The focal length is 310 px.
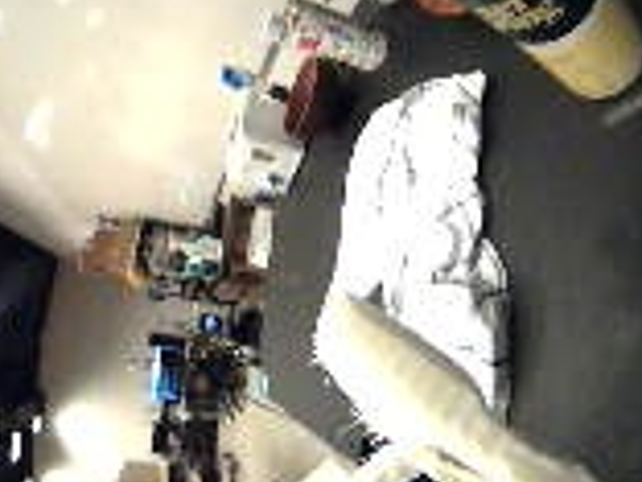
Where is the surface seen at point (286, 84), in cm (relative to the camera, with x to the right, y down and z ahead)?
(-10.8, -51.8, 95.4)

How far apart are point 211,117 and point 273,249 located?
601 mm

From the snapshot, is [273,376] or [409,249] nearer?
[409,249]

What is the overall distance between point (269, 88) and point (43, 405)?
271.91 inches

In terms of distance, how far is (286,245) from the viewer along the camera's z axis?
84.4 centimetres

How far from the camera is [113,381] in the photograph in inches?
186.61

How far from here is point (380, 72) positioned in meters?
0.488

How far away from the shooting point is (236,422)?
13.978ft

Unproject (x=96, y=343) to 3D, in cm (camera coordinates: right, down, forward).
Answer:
(-399.6, 201.7, 475.8)

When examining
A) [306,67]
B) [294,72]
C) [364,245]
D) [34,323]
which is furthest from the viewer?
[34,323]

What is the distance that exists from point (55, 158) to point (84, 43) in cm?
105.2

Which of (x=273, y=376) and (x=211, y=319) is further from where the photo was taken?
(x=211, y=319)

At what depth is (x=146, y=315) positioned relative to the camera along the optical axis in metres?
5.261

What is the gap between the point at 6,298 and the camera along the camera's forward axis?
3.321m

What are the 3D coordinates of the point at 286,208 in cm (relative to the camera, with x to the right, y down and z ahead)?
(-10.0, -9.4, 90.1)

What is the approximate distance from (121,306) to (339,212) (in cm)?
597.7

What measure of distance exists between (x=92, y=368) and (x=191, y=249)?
5140mm

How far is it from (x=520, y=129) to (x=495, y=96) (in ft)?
0.166

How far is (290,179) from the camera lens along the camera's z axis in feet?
2.773

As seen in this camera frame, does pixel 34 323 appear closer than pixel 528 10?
No

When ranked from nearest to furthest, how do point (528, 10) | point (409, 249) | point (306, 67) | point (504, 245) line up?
point (528, 10) → point (504, 245) → point (409, 249) → point (306, 67)

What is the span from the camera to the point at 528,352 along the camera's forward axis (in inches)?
8.58

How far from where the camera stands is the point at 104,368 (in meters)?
4.730
